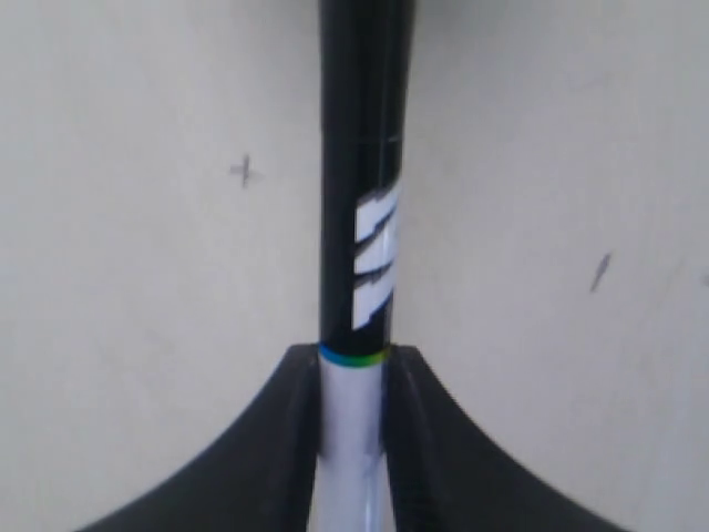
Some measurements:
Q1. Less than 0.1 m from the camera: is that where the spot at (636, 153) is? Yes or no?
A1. No

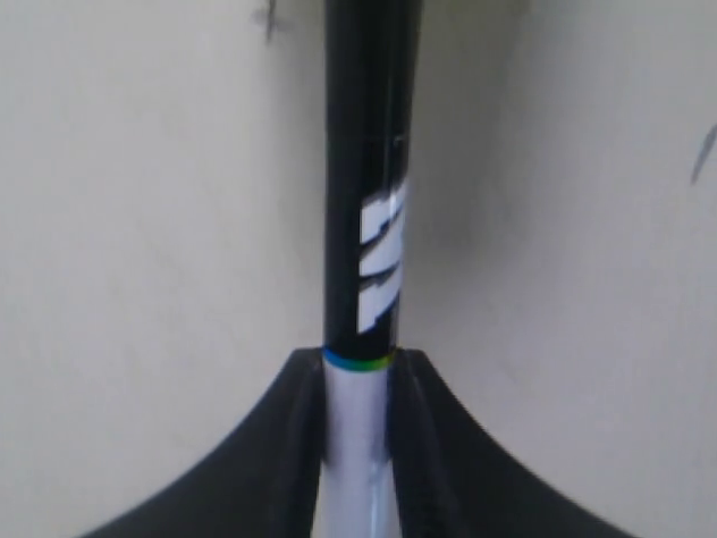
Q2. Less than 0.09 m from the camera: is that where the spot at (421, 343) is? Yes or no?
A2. No

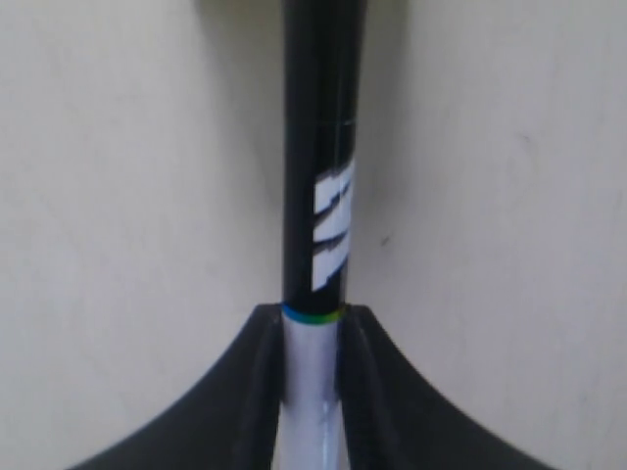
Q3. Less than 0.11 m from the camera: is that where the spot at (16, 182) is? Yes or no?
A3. No

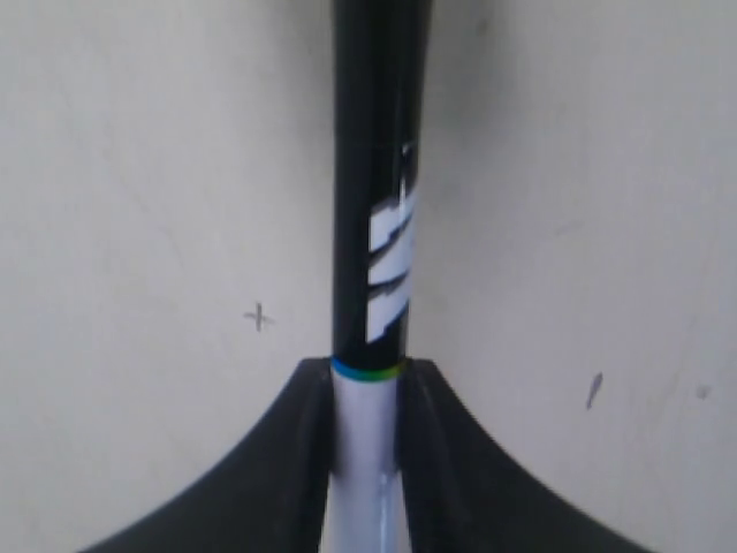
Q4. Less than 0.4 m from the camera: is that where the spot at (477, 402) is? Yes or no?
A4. Yes

